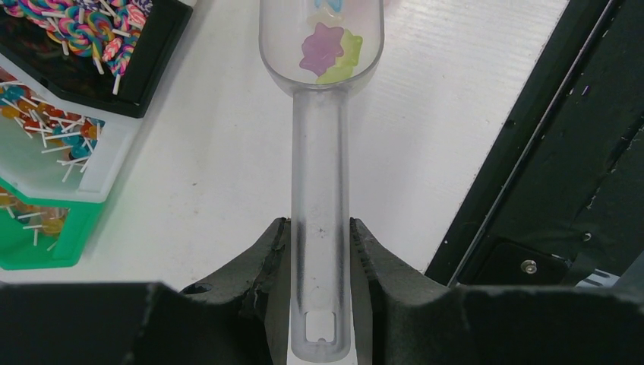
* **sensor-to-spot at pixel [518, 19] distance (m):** 0.25
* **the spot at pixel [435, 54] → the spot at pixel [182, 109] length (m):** 0.25
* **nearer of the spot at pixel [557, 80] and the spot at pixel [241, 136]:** spot at pixel [557, 80]
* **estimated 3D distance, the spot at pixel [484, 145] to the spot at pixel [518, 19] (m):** 0.10
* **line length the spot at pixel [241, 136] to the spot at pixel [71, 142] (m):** 0.19
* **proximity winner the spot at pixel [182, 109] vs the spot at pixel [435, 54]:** spot at pixel [435, 54]
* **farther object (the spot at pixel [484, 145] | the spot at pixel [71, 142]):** spot at pixel [71, 142]
